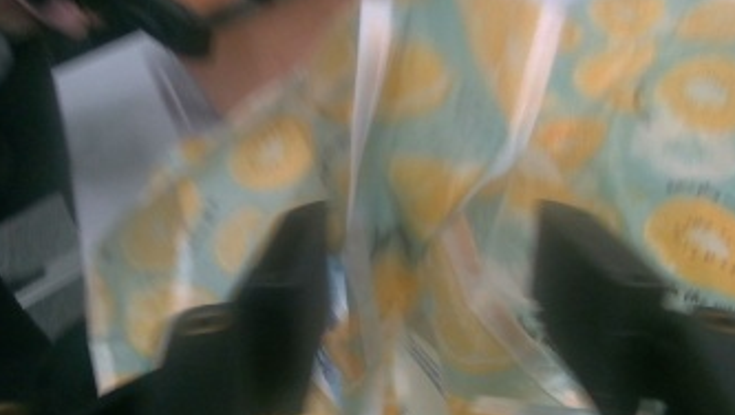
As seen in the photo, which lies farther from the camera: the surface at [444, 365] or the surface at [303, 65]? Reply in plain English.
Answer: The surface at [303, 65], by depth.
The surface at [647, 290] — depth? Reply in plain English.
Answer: The surface at [647, 290] sits about 6.9 cm away.
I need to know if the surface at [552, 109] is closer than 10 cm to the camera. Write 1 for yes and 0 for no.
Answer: 0
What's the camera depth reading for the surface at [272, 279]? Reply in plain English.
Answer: It's 7.4 cm away.
